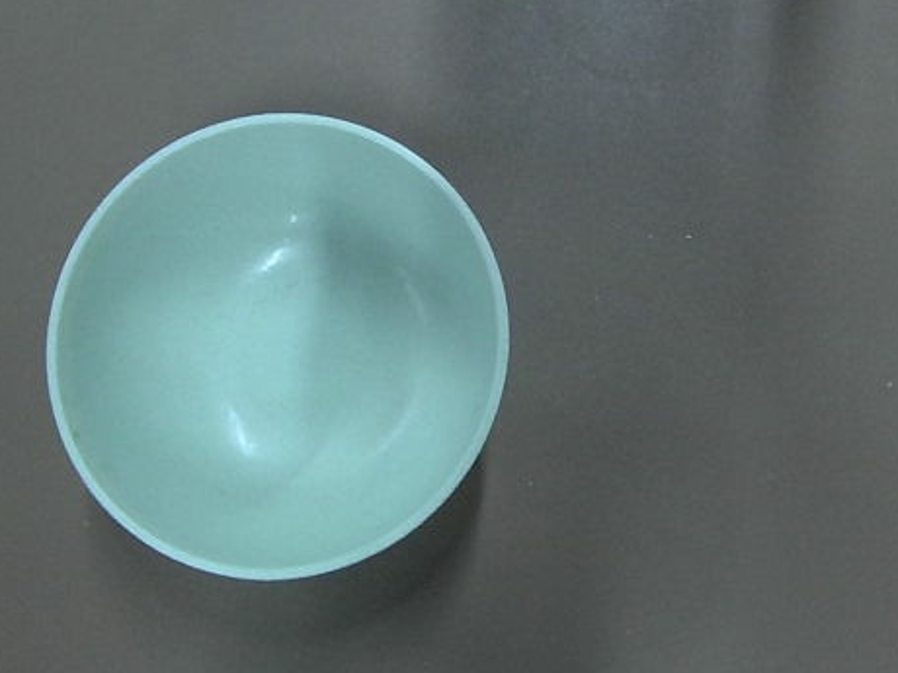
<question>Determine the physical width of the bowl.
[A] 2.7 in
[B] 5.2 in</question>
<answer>[B] 5.2 in</answer>
